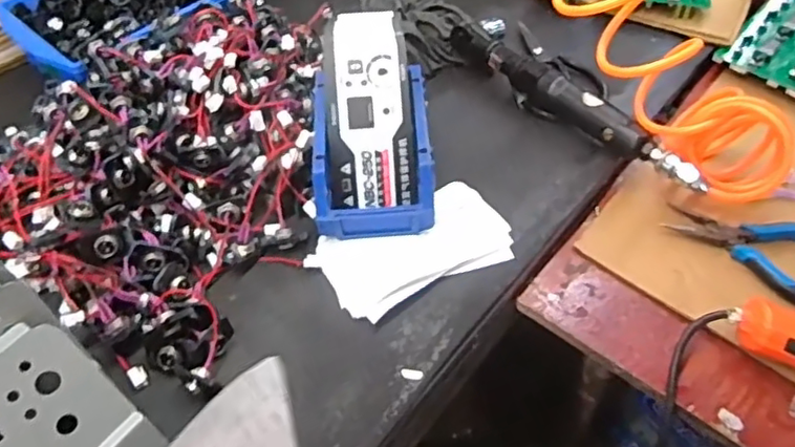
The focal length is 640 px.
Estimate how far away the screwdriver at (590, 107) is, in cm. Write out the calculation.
Edge pixels: (454, 28), (703, 192)
Actual size across the line of sight ≈ 30.3 cm
Size in the image = √((703 − 454)² + (192 − 28)²) = 298 px
Depth = focal length × actual size ÷ size in the image = 640 × 30.3 ÷ 298 = 65.1 cm
